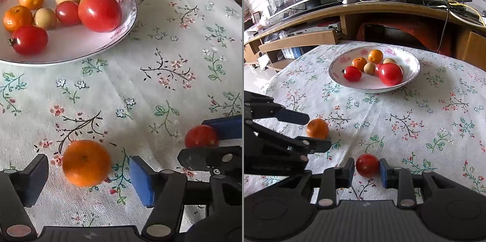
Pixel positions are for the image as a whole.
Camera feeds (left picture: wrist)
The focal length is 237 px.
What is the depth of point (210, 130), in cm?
16.2
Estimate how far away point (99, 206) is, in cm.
15.6
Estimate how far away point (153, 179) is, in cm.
10.3
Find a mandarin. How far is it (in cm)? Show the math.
Position in the image: (86, 162)
Edge pixels: (61, 163), (111, 163)
Size in the image = 111 − 61 = 50 px
Real size ≈ 3.1 cm
Distance = focal length × real size / size in the image = 237 × 3.1 / 50 = 14.7 cm
